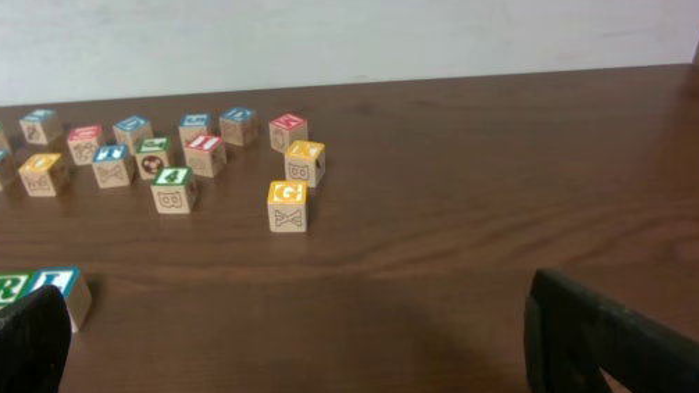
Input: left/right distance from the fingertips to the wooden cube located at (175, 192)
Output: Left 3.8 inches
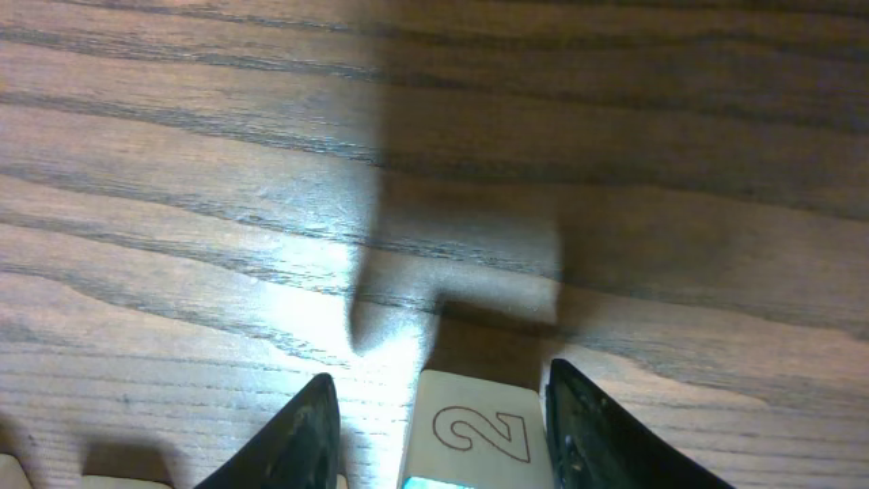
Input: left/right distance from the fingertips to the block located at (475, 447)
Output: Right 0.4 inches
